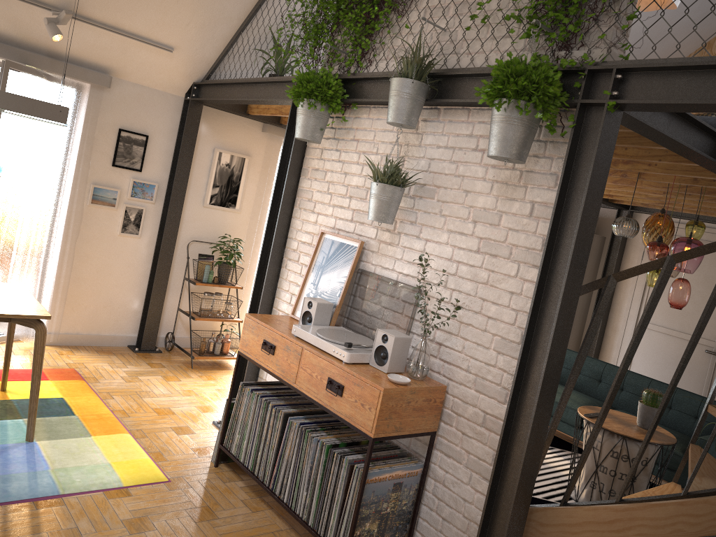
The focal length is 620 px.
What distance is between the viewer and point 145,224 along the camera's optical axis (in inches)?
224

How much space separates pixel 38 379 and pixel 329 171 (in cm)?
211

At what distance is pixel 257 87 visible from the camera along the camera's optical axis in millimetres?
4791

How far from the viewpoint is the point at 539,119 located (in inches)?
106

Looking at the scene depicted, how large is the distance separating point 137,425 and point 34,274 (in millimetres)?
1821

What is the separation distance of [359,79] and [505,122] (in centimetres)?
138

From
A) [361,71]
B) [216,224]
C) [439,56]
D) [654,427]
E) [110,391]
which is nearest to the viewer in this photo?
[654,427]

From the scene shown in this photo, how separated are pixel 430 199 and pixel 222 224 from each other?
3356mm

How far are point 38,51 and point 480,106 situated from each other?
369 cm

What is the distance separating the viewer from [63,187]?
516 cm

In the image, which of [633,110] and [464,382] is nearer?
[633,110]

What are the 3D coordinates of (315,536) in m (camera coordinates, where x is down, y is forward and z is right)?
(1.42, 2.98, -0.20)

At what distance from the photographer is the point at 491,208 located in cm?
300

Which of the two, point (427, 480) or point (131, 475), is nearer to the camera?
point (427, 480)

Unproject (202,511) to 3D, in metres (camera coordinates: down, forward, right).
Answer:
(1.41, 3.24, -0.81)

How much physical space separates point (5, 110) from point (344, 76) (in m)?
1.94

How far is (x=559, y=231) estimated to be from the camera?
266cm

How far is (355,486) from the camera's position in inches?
112

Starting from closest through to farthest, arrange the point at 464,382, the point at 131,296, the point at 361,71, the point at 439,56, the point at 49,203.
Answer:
the point at 464,382 < the point at 439,56 < the point at 361,71 < the point at 49,203 < the point at 131,296

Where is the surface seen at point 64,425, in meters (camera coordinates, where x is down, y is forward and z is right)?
(1.14, 3.84, -1.82)

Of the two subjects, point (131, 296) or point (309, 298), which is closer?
point (309, 298)

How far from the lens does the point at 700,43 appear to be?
271 inches

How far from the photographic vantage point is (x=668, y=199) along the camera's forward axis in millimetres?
5752
